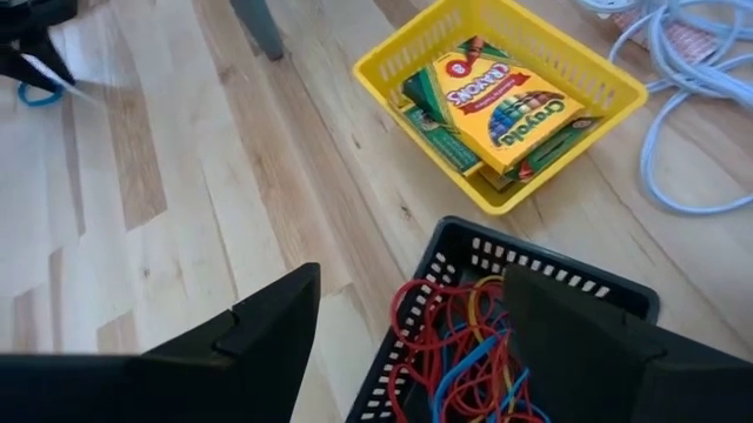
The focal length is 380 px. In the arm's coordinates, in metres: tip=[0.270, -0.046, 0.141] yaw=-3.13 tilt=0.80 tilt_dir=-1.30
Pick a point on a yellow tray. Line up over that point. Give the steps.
Yellow tray: pixel (455, 19)
Spot straight below the gripper: (454, 331)
Error right in the picture ~ 0.022 m
Error up in the picture ~ 0.225 m
Picture right, in the arm's axes = (cos(yaw), sin(yaw)) = (cos(-3.13), sin(-3.13)) = (-1.000, -0.012)
Picture up, in the arm's axes = (-sin(yaw), cos(yaw)) = (0.012, -1.000)
Move = error right * picture right + error up * picture up = 0.022 * (-1.000, -0.012) + 0.225 * (0.012, -1.000) = (-0.019, -0.225) m
Target = tip + move = (0.270, -0.046) + (-0.019, -0.225) = (0.251, -0.271) m
Length of the move = sqrt((-0.019)**2 + (-0.225)**2) = 0.226 m
Lined up already (within 0.02 m)? 0.226 >= 0.02, so no
